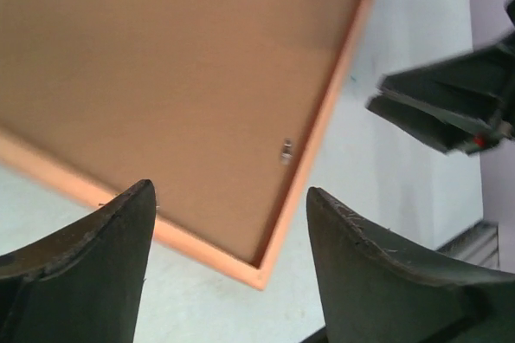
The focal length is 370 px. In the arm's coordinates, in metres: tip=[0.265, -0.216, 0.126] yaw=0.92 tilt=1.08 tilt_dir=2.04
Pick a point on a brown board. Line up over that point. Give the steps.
Brown board: at (124, 55)
Where the gripper would land: (113, 185)
Gap right in the picture ≈ 0.006 m
Gap up in the picture ≈ 0.086 m
Picture right, in the arm's axes = (cos(yaw), sin(yaw)) = (cos(0.92), sin(0.92)) = (0.606, 0.796)
Picture up, in the arm's axes = (-sin(yaw), cos(yaw)) = (-0.796, 0.606)
Move = gap right × picture right + gap up × picture up = 0.006 × (0.606, 0.796) + 0.086 × (-0.796, 0.606) = (-0.065, 0.057) m
Goal = tip + move = (0.265, -0.216) + (-0.065, 0.057) = (0.200, -0.159) m
Distance to move = √((-0.065)² + 0.057²) = 0.086 m
Lined up to begin with (within 0.02 m)? 0.086 ≥ 0.02, so no
